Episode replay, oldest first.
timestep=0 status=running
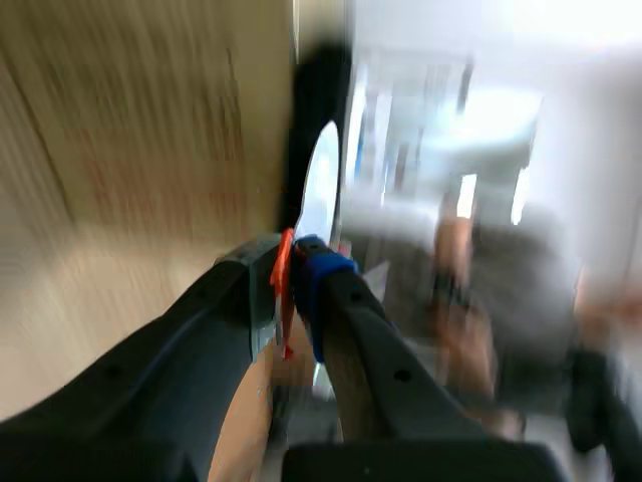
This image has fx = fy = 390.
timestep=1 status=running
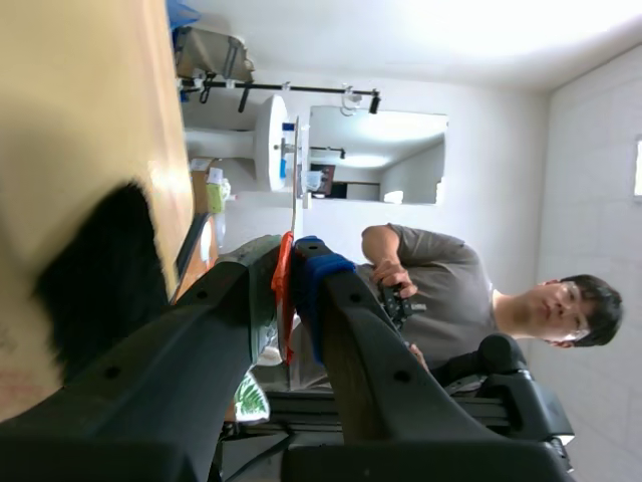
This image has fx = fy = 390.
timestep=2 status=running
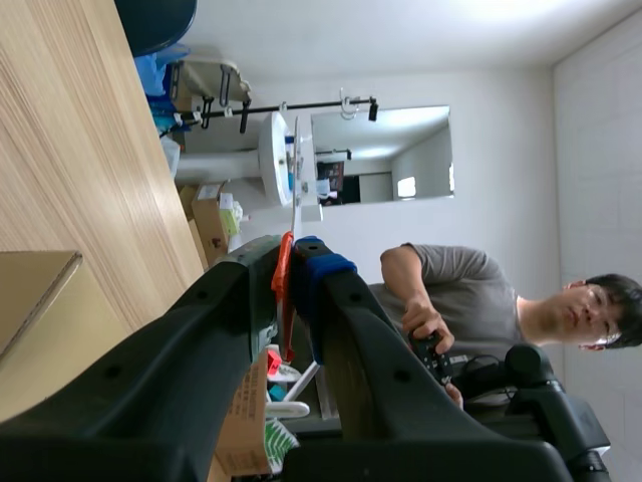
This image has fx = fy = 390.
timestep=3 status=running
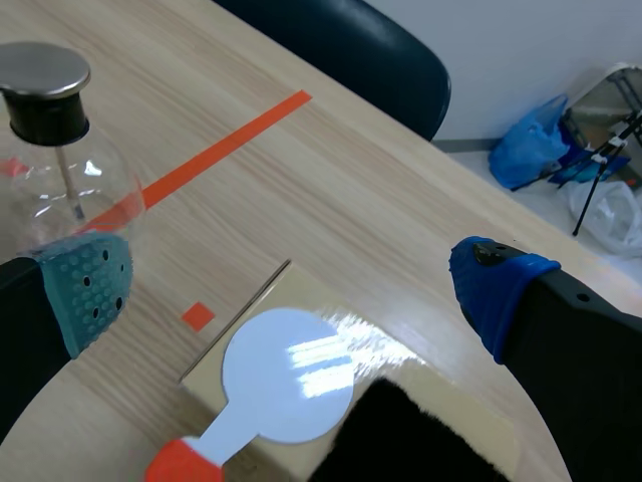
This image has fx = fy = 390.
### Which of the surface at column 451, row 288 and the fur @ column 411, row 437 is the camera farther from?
surface at column 451, row 288

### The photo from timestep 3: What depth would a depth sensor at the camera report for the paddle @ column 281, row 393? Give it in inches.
7.7

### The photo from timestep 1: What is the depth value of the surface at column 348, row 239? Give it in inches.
98.2

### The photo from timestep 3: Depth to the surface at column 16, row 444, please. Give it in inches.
9.3

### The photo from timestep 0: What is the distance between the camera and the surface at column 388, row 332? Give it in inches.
2.9

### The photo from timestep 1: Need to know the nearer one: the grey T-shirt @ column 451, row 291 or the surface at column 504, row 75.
grey T-shirt @ column 451, row 291

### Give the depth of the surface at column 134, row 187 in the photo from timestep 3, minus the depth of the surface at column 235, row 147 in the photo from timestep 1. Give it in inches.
-74.9

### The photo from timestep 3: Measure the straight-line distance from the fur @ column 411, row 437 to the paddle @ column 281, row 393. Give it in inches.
2.7

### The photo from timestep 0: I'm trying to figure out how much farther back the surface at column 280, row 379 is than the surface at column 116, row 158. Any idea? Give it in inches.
19.9

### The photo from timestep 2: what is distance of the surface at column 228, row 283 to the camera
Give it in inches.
3.6

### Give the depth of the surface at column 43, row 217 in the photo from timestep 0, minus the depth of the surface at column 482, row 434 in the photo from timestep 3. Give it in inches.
-2.1

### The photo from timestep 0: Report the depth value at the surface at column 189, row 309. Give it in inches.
3.1

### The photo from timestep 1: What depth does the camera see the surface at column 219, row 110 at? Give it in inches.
89.5

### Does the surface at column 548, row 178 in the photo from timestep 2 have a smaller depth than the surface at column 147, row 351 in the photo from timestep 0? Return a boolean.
false

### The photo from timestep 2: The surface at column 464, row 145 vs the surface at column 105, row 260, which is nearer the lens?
surface at column 105, row 260

